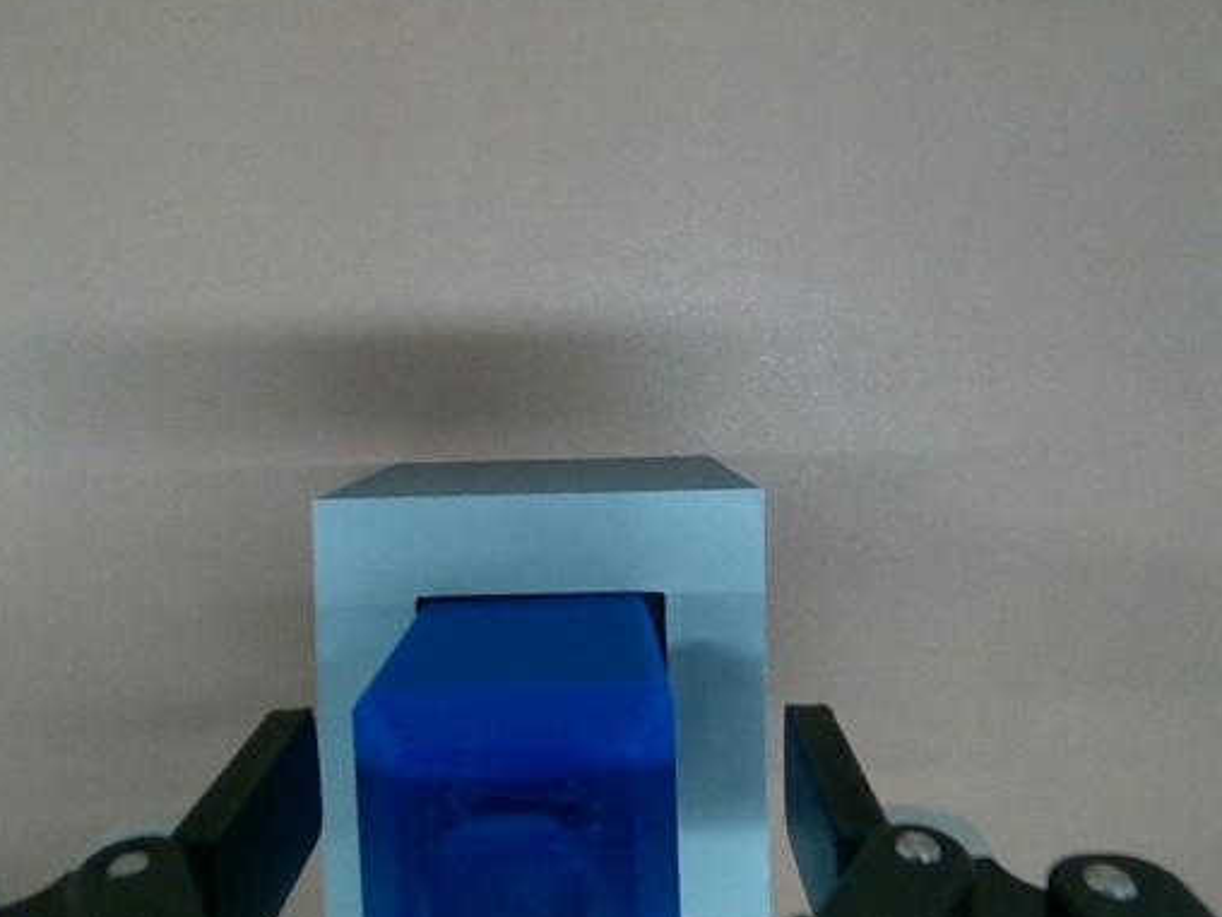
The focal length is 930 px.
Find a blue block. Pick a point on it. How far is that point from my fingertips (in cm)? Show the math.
Where the fingertips would meet: at (558, 712), depth ≈ 15.5 cm
Blue block: at (518, 718), depth ≈ 13.2 cm
Forward = object depth − fingertip depth = 13.2 − 15.5 = -2.3 cm
Right of the fingertips ≈ -0.4 cm
Down from the fingertips ≈ -0.7 cm
Straight-line distance = √(forward² + right² + down²) = √((-2.3)² + (-0.4)² + (-0.7)²) = 2.4 cm
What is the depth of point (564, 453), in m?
0.265
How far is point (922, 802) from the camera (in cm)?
27.0
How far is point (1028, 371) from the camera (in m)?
0.270
